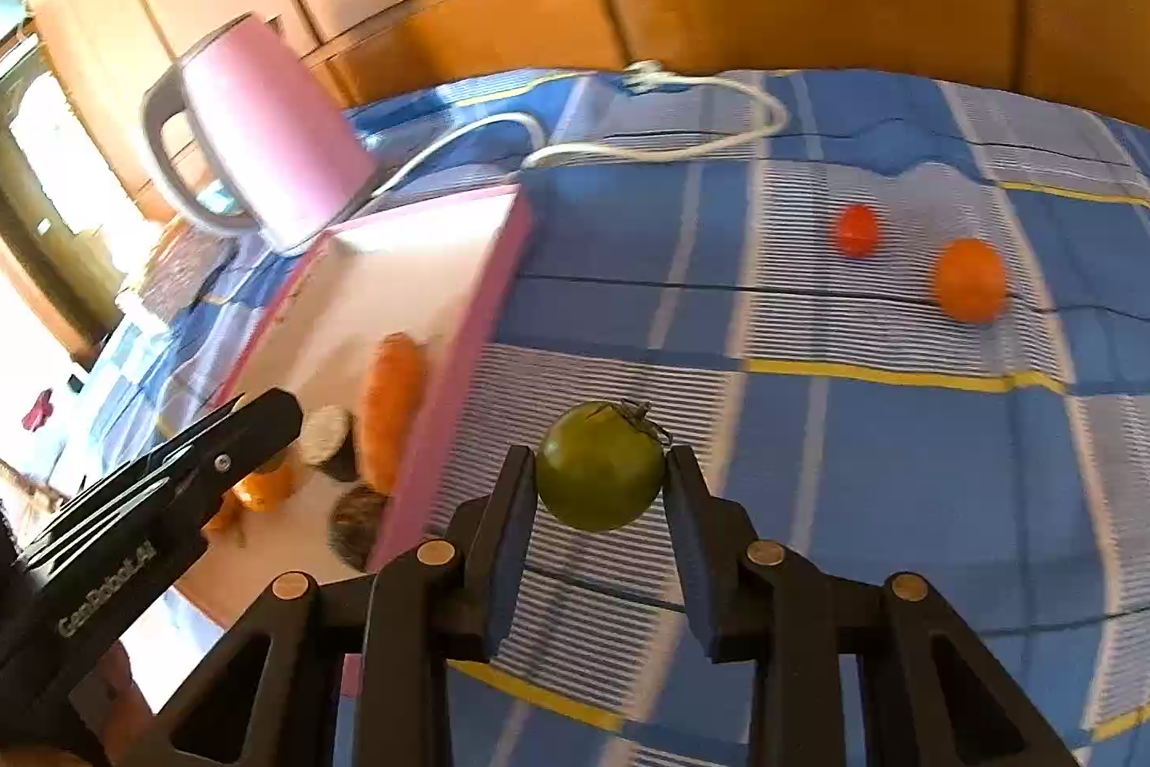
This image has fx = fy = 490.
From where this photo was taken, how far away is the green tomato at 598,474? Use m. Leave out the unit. 0.106
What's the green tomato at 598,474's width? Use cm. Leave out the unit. 3.0
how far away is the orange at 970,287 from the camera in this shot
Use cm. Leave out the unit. 17.0
